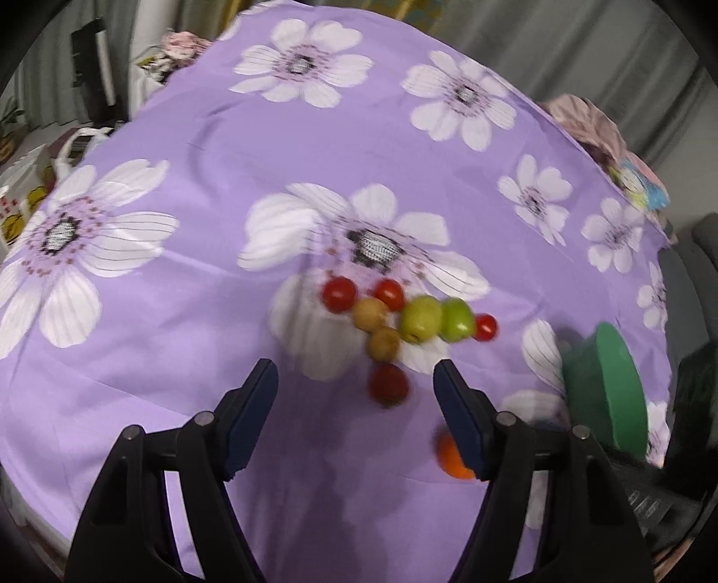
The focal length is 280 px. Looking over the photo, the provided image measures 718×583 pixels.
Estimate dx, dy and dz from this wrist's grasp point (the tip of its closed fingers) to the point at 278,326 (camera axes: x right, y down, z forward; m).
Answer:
(-0.048, -0.016, 0.026)

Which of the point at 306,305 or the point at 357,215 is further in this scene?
the point at 357,215

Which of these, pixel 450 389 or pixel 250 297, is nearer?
pixel 450 389

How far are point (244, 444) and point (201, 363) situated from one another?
3.74 inches

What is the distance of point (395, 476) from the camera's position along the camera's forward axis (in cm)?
15.5

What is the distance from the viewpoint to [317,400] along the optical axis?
167 mm

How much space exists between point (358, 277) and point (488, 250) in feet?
0.66

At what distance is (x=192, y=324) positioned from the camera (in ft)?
0.52

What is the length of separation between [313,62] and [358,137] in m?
0.21

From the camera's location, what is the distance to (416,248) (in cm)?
24.9

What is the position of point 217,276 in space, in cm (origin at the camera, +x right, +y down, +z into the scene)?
(-10.6, -1.3, 18.5)

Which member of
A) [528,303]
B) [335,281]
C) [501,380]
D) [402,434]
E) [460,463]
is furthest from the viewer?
[528,303]

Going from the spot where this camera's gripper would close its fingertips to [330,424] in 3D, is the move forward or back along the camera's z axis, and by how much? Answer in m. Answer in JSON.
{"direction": "forward", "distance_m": 0.031}

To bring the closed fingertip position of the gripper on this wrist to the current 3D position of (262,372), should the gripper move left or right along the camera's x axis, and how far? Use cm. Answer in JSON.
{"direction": "left", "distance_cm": 3.8}

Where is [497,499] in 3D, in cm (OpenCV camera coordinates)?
(3.1, 4.6, 4.3)

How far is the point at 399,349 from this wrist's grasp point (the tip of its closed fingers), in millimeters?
72

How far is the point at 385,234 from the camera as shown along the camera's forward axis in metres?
0.25

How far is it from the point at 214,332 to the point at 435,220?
0.883 feet

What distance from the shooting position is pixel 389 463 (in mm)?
159

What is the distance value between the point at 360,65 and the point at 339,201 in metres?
0.35

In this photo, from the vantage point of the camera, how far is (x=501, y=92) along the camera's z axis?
0.42 metres

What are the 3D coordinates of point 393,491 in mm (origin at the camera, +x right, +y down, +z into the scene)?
(22, 131, 148)

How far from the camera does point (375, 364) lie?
0.20m

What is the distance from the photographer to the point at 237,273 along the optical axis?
7.55 inches

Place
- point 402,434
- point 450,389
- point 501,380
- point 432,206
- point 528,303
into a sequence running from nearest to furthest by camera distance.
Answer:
point 450,389 → point 402,434 → point 501,380 → point 528,303 → point 432,206

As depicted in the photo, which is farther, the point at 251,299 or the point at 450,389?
the point at 251,299

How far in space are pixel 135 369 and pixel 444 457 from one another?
21.5cm
